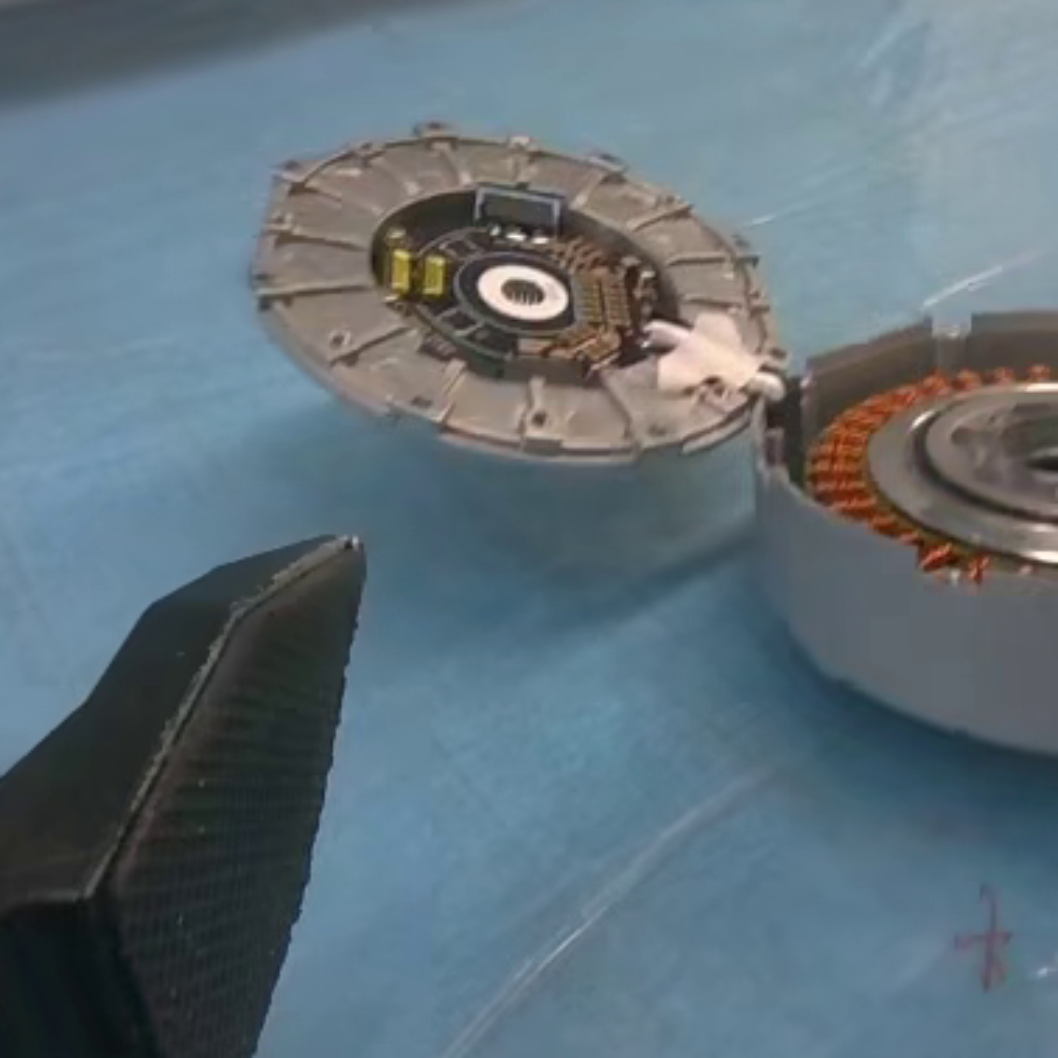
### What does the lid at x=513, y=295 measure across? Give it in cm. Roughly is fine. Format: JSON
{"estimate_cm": 9}

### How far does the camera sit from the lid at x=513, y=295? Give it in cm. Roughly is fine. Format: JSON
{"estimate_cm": 18}

